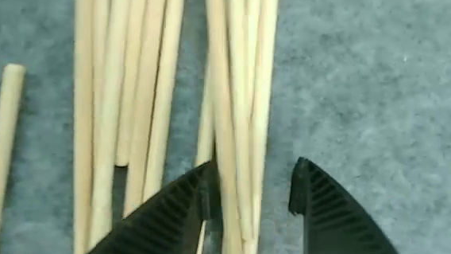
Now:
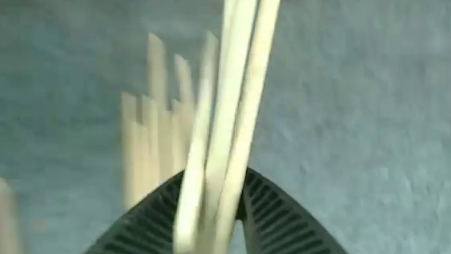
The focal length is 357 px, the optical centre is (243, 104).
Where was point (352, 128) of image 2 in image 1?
out of view
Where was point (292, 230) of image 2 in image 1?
on the gripper
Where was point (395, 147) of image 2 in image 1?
out of view
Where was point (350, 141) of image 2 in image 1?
out of view
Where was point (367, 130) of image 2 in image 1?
out of view
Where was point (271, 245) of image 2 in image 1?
on the gripper
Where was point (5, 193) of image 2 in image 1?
out of view
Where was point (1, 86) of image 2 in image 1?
out of view
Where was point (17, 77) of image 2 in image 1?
out of view
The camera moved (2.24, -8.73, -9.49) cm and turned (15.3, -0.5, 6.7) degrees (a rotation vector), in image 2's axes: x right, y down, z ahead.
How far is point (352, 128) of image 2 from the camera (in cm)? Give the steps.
Same point in image 1: out of view, so can't triangulate
Depth ≈ 24.0 cm
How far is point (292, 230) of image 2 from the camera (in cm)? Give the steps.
Same point in image 1: it moves with the camera, so can't triangulate
Depth ≈ 9.3 cm
